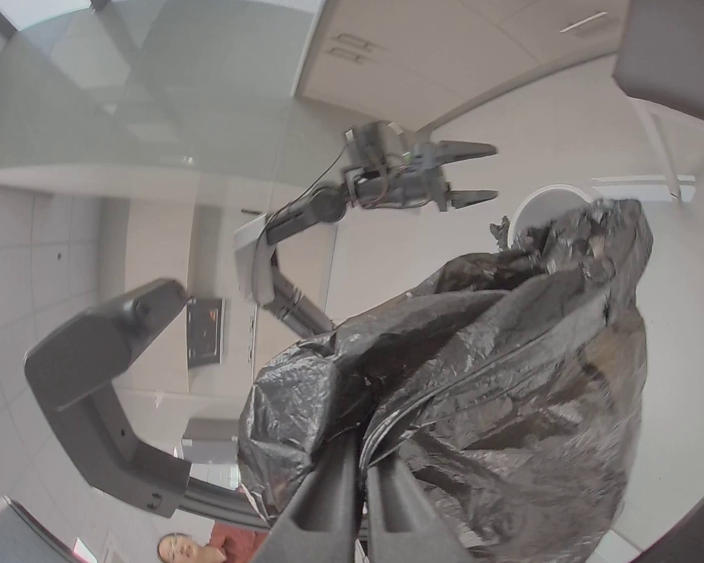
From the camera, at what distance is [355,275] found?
2.166m

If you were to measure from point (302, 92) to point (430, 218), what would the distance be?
0.887 meters

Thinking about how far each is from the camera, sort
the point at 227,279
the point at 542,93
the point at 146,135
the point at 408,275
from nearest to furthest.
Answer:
the point at 542,93, the point at 146,135, the point at 408,275, the point at 227,279

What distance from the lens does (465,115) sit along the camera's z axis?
1068mm

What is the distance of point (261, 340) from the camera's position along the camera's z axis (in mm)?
2793

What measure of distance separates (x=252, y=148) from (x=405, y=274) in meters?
1.032

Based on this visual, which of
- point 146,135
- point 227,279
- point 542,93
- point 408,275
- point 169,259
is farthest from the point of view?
point 227,279

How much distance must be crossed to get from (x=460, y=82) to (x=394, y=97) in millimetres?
310

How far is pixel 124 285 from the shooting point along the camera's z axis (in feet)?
7.339

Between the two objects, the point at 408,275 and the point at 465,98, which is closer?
the point at 465,98

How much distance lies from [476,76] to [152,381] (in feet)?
12.897

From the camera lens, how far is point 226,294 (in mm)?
2905

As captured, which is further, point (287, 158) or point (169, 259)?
point (169, 259)

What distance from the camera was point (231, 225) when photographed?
2751 millimetres

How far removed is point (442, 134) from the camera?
123.5 centimetres

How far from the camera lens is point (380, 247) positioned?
5.876 ft

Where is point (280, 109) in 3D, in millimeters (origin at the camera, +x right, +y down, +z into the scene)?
(-334, -804, 1053)

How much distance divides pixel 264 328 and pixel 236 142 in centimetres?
216.5

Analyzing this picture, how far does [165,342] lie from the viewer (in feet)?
8.246

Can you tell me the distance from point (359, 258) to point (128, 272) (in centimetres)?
251.2

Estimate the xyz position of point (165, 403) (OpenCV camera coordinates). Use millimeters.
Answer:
(-2424, 1532, 2626)

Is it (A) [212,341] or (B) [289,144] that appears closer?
(B) [289,144]

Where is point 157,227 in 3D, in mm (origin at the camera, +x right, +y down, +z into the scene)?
(-2056, -602, 2301)
